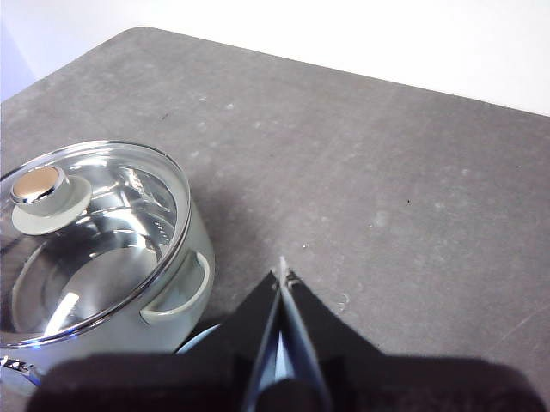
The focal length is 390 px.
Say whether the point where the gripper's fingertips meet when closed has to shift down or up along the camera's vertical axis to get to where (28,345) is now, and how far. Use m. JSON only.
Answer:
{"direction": "down", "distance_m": 0.079}

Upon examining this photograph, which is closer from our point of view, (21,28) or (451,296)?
(451,296)

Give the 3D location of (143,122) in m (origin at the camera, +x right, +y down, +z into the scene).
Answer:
(-0.250, -0.150, 0.705)

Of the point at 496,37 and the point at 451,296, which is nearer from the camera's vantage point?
the point at 451,296

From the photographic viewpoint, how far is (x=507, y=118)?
25.83 inches

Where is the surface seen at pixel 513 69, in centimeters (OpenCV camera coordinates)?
(37.8, -22.1, 63.5)

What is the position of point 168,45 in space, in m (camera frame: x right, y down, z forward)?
(-0.263, -0.368, 0.898)

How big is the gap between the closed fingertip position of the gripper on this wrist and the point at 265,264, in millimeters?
364

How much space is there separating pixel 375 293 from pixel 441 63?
45.7 cm

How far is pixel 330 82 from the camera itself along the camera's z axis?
761 millimetres

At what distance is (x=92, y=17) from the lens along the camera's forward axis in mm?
1006

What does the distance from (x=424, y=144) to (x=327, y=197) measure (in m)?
0.20

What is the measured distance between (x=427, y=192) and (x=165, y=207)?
14.21 inches

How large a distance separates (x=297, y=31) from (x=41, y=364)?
2.320 feet

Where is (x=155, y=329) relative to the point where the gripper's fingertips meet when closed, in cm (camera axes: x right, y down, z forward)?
(-11.5, 8.7, 22.0)

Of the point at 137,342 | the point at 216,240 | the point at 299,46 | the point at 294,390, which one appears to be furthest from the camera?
the point at 299,46

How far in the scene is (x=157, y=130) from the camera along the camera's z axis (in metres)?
0.69

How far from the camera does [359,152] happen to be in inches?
24.50

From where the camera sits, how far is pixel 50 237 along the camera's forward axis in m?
0.45

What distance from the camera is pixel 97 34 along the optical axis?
104.2 centimetres

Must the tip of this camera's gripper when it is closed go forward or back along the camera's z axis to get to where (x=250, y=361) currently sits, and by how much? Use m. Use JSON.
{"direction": "back", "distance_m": 0.060}

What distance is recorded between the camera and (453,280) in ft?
1.52

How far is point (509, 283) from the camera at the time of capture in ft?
1.49

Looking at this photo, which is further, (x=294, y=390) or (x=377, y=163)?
(x=377, y=163)

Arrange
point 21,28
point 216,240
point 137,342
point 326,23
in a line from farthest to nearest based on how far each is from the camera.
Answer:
point 21,28 > point 326,23 > point 216,240 > point 137,342

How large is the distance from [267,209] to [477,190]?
0.30m

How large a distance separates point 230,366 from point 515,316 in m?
0.47
